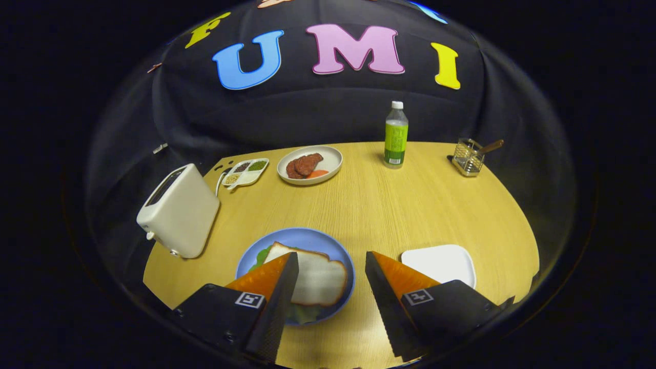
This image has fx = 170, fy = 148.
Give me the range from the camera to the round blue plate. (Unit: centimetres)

28.9

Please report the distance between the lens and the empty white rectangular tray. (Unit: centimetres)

22.8

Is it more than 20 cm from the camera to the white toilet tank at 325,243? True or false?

no white toilet tank visible

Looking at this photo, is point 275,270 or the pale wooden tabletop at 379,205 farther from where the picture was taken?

pale wooden tabletop at 379,205

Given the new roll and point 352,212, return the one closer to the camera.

no new roll in view

